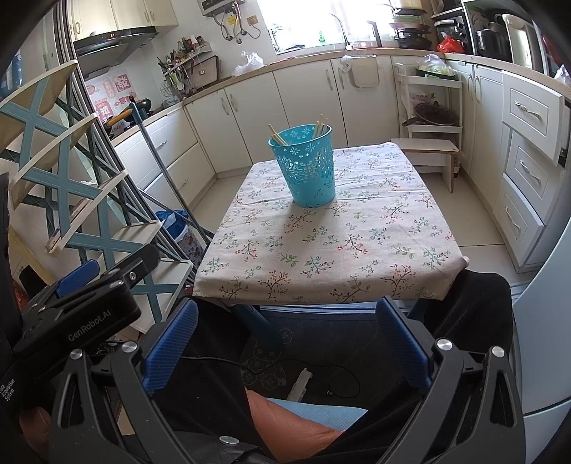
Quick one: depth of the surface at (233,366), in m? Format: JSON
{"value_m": 0.313}

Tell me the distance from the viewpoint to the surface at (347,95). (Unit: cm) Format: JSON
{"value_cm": 112.7}

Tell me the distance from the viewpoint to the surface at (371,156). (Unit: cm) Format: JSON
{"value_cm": 59.3}

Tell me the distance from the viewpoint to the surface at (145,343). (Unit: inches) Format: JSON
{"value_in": 2.7}

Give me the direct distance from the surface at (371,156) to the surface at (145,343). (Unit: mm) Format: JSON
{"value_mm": 675}

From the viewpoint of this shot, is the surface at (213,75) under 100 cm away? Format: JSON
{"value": false}

